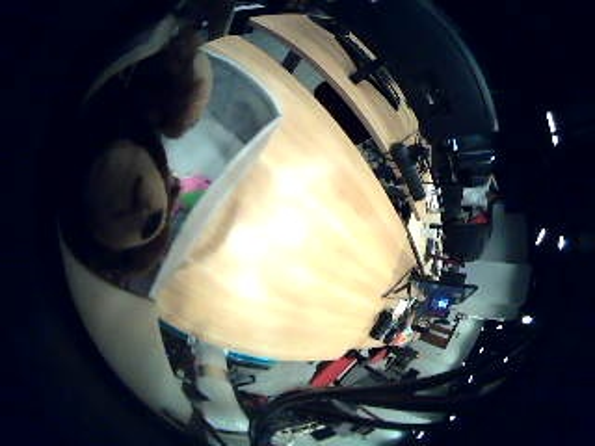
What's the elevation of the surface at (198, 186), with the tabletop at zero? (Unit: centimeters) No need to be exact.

6cm

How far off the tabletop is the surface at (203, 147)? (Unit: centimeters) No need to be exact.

0cm

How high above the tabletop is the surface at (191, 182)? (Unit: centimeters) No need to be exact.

6cm

